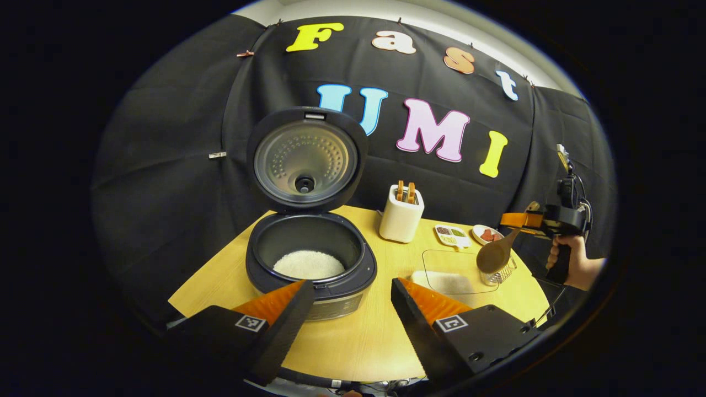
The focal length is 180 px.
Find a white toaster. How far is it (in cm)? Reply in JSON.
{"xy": [401, 215], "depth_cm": 55.5}
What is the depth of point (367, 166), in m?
0.807
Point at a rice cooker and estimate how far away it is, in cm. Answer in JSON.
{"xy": [309, 275], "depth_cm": 33.9}
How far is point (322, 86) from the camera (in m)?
0.674
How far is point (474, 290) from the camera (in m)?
0.351
